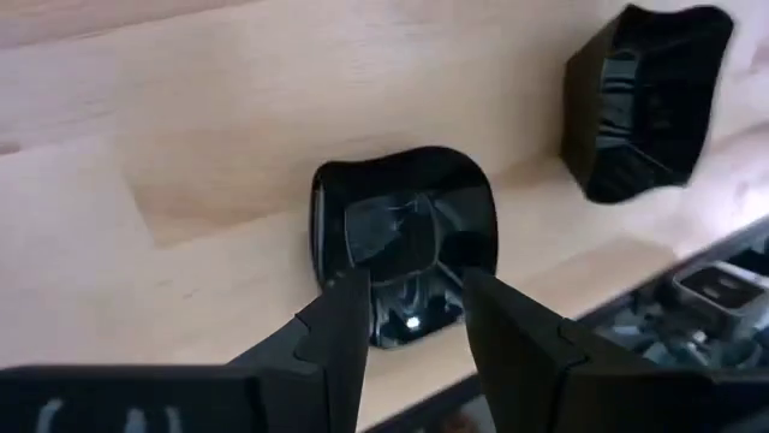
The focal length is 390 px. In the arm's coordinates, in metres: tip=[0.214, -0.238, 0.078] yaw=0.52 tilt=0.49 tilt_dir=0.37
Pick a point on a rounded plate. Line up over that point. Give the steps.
Rounded plate: at (403, 235)
Spot straight below the gripper: (360, 230)
Error right in the image ≈ 0.017 m
Error up in the image ≈ -0.004 m
Image right, in the arm's axes = (cos(yaw), sin(yaw)) = (cos(0.52), sin(0.52)) = (0.868, 0.497)
Image up, in the arm's axes = (-sin(yaw), cos(yaw)) = (-0.497, 0.868)
Move = error right × image right + error up × image up = 0.017 × (0.868, 0.497) + (-0.004) × (-0.497, 0.868) = (0.017, 0.005) m
New position = tip + move = (0.214, -0.238) + (0.017, 0.005) = (0.231, -0.233) m
Distance to move = √(0.017² + 0.005²) = 0.018 m
Lined up to begin with (within 0.02 m)? 0.018 < 0.02, so yes
